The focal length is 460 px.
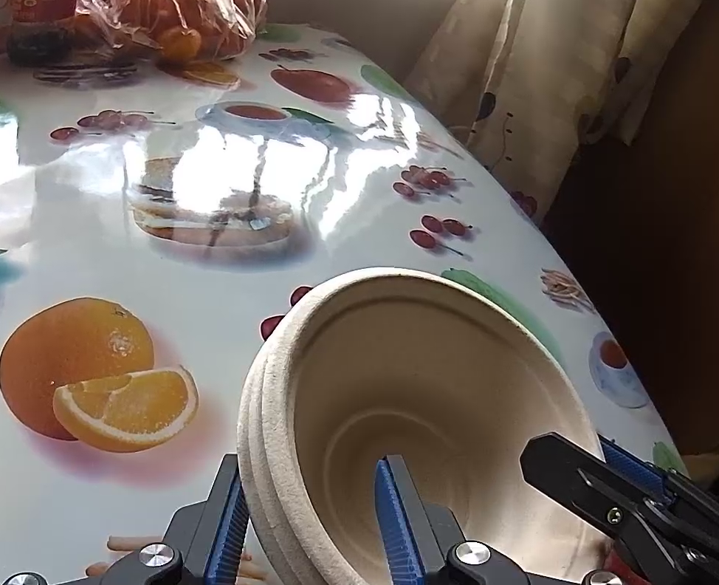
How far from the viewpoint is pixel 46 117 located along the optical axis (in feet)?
0.78

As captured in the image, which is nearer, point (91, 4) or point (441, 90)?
point (91, 4)

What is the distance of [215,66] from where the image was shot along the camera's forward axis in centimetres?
38.5

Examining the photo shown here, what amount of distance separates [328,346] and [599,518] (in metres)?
0.10

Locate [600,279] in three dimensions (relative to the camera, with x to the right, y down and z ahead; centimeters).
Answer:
(55.0, -4.4, 93.3)

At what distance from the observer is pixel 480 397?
0.17 m

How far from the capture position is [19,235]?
0.563ft

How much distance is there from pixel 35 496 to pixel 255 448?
0.09 meters

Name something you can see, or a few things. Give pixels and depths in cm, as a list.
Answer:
- glossy fruit-print tablecloth (17, 212): 18.0 cm

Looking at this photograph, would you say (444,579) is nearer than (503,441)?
Yes

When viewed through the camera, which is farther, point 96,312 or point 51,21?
point 51,21

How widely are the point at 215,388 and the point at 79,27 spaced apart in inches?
14.73

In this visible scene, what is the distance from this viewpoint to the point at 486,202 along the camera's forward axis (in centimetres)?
37.8

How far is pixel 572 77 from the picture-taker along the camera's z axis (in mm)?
510

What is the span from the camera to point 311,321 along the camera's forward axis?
128 millimetres

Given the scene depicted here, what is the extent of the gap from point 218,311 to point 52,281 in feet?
0.25

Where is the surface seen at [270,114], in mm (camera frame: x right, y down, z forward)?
(-68, -146, 346)

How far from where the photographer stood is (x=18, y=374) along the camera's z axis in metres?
0.13
